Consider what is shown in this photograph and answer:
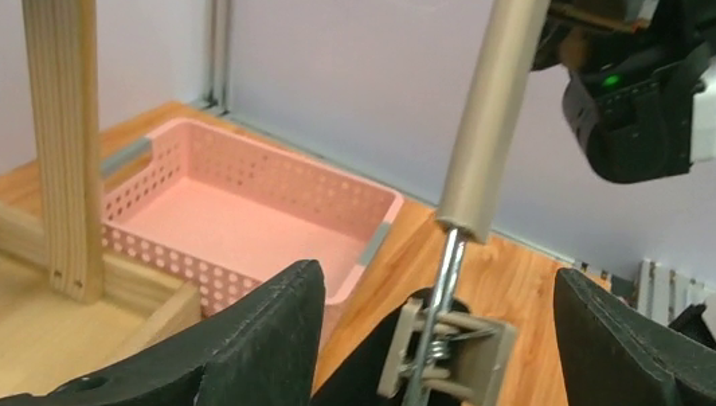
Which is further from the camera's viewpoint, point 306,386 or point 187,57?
point 187,57

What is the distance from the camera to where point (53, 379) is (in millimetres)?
508

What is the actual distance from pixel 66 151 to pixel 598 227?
2.192 ft

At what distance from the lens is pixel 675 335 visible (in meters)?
0.09

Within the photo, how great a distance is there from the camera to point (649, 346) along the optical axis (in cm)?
8.6

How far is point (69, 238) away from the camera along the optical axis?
53.7 cm

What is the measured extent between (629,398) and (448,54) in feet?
2.50

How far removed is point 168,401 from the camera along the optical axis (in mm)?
70

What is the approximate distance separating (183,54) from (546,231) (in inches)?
24.12

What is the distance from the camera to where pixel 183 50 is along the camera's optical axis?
0.92 m

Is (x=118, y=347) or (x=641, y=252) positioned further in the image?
(x=641, y=252)

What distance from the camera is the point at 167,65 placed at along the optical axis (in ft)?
2.94

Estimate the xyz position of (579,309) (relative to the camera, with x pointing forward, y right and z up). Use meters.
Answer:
(0.114, 0.045, -0.022)

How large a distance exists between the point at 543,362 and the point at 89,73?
0.50 metres

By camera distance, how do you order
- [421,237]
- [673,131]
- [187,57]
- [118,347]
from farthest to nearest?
[187,57], [421,237], [118,347], [673,131]

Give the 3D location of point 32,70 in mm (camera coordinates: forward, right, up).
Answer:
(452, -232, 96)

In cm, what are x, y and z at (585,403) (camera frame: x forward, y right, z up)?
(10.8, 4.4, -3.9)

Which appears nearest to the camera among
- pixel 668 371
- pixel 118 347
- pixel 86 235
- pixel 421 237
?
pixel 668 371

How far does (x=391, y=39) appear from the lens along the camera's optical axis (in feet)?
2.73

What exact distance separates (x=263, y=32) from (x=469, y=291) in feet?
1.71

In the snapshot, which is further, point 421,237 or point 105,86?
point 105,86

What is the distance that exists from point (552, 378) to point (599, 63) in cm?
39.1

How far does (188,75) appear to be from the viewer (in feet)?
3.11
